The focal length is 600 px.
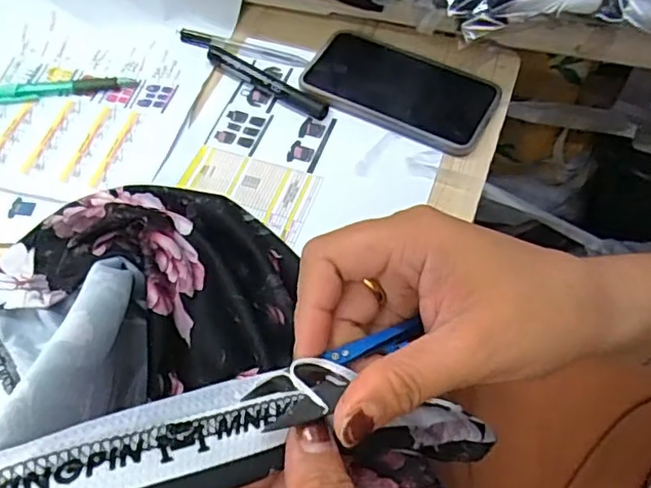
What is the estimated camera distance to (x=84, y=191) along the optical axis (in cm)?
48.9

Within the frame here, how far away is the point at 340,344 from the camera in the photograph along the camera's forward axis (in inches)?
8.85

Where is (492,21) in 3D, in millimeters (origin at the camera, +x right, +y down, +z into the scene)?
(136, -182, 491)

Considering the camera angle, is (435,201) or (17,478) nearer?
(17,478)

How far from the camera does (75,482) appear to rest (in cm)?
16.0

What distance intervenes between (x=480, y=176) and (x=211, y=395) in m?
0.353

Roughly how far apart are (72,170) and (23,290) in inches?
4.60

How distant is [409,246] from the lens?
0.691 feet

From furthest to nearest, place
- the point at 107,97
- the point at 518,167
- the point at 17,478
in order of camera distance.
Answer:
1. the point at 518,167
2. the point at 107,97
3. the point at 17,478

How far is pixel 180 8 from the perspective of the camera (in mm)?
590

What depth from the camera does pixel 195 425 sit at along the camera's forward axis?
182 millimetres

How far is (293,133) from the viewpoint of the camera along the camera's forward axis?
524mm

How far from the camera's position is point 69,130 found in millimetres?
527

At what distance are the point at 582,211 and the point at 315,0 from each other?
0.577 meters

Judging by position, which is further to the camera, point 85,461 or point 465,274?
point 465,274

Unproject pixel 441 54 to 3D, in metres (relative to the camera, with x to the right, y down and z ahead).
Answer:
(0.111, -0.182, 0.579)

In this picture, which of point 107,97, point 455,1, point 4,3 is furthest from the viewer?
point 4,3

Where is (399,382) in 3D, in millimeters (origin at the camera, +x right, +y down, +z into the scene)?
(24, 45, 196)

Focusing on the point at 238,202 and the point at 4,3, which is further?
the point at 4,3

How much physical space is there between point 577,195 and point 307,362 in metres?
0.797

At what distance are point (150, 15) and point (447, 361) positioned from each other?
0.524m

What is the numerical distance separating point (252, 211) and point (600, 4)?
30.6cm

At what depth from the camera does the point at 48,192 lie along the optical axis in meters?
0.493
